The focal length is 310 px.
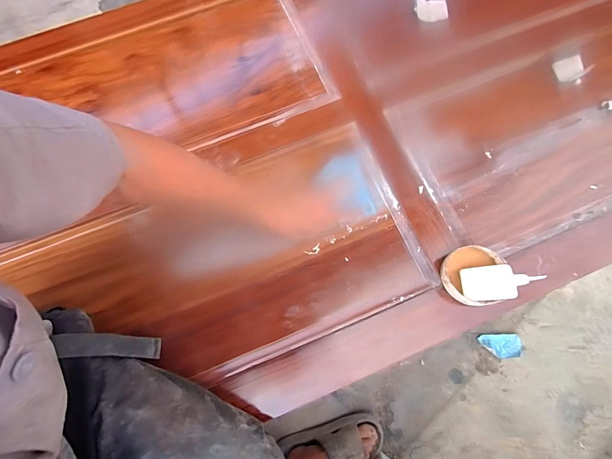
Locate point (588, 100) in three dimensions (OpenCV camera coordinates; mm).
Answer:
(572, -261, 631)

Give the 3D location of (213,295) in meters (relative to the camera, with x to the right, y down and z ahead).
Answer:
(-0.153, 0.110, 0.515)

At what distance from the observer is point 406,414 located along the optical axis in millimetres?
874

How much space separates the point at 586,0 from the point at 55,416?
1.197 meters

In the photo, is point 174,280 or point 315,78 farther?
point 315,78

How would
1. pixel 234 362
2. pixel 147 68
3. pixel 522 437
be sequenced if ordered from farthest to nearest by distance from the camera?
pixel 522 437, pixel 147 68, pixel 234 362

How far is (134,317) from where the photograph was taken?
20.17 inches

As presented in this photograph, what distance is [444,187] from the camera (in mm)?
575

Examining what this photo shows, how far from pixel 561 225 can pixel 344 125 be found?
1.428 feet

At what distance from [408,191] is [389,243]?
110 mm

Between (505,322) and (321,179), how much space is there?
0.785m

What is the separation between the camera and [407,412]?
877 mm

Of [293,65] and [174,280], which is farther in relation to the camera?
[293,65]

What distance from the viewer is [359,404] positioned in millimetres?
865

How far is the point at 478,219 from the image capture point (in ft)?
1.822

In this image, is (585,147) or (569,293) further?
(569,293)

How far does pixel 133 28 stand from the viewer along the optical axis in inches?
27.63

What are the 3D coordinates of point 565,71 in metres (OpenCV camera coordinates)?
(0.541, -0.330, 0.652)

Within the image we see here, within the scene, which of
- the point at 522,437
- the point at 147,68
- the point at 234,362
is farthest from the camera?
the point at 522,437

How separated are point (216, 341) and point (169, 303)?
102 millimetres

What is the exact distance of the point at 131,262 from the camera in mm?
533

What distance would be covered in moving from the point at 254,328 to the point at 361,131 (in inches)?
16.42

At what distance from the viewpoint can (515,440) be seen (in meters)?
0.886
